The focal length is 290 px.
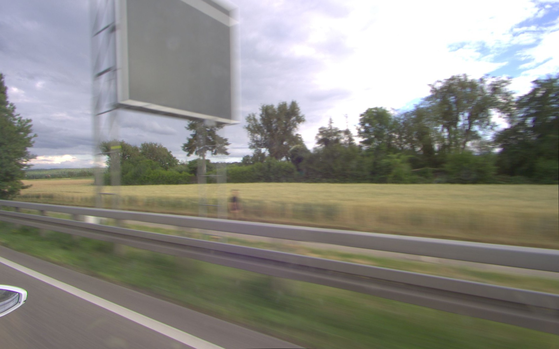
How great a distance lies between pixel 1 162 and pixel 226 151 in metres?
34.2

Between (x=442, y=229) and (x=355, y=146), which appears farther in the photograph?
(x=355, y=146)

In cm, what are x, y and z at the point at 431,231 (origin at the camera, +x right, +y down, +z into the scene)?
(589, 195, 1111)

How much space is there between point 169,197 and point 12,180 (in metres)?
10.4

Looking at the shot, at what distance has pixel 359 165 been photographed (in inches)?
1398

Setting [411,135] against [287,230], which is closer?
[287,230]

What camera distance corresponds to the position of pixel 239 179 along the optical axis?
44.3 m

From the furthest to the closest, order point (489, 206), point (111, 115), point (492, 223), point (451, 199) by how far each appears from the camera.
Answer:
1. point (451, 199)
2. point (489, 206)
3. point (492, 223)
4. point (111, 115)

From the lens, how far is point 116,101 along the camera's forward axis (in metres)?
7.03

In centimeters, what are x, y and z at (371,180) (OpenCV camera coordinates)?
(1103, 11, 3459)

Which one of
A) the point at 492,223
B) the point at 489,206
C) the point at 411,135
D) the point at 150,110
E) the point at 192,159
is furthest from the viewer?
the point at 192,159

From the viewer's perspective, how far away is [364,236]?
38.7 feet

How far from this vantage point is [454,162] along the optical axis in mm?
30902

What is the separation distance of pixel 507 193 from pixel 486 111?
3330 centimetres

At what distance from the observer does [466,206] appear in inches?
468

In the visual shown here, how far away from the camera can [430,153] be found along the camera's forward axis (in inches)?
1575

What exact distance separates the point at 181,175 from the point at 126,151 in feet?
77.4

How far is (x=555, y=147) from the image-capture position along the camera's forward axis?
26.4 m

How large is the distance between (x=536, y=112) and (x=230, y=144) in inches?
1625

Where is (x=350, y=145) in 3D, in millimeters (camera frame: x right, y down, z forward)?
(10243, -4827, 41708)

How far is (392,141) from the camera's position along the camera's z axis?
44.6 meters

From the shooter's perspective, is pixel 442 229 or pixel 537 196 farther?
pixel 537 196

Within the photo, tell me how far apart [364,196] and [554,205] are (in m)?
8.07
